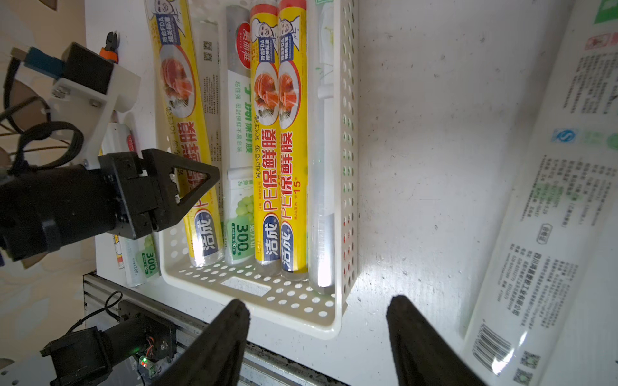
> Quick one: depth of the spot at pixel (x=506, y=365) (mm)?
Around 159 mm
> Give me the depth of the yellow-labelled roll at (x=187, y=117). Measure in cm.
Around 24.8 cm
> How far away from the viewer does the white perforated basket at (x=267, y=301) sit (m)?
Around 0.226 m
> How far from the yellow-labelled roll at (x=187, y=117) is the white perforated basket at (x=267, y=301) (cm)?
Around 21.1 cm
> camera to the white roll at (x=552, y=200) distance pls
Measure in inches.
Around 5.7 in
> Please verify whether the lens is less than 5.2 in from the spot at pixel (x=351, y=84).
Nope
